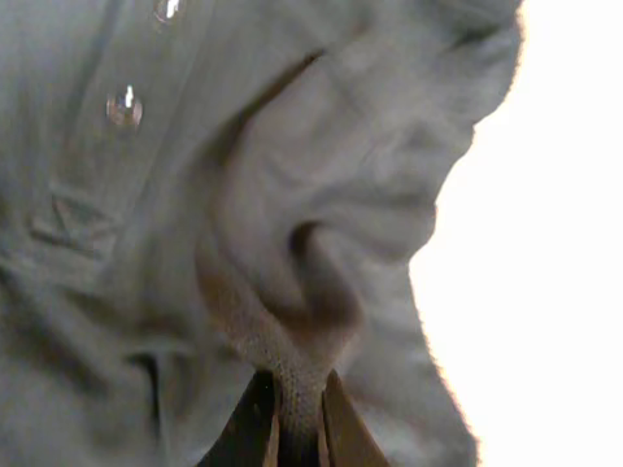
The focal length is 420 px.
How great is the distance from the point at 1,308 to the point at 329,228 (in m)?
0.128

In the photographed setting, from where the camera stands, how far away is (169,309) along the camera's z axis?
0.553ft

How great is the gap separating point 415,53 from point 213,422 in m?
0.166

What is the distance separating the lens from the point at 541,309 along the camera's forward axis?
0.654ft

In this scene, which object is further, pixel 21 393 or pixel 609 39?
pixel 609 39

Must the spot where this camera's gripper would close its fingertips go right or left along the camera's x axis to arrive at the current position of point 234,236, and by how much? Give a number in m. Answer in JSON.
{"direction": "left", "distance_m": 0.028}

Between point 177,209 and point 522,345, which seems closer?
point 177,209

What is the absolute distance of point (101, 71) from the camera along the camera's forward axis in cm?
15.2

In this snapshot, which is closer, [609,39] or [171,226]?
[171,226]

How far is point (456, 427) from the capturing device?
0.198 meters

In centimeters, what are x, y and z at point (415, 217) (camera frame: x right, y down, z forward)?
(4.5, -0.7, 18.1)

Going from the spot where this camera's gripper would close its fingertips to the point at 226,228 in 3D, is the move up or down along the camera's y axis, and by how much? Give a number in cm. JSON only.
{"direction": "up", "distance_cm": 3.6}

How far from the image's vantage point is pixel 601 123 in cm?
19.3

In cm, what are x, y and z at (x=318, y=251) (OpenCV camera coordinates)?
(0.3, 0.7, 17.0)

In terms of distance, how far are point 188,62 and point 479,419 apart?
0.665 feet

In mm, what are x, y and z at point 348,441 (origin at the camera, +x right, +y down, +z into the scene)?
(5, 30, 60)

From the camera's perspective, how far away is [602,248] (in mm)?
201

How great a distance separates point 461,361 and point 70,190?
181 mm

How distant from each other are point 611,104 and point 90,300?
0.789 ft

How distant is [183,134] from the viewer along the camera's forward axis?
0.523 feet

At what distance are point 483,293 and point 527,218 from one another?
0.130ft

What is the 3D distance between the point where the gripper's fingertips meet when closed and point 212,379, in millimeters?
83

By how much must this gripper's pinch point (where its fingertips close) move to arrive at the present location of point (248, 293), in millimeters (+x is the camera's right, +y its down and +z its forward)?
(-22, -10, 71)

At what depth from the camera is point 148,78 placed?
0.155m

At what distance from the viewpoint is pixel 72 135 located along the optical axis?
153 millimetres
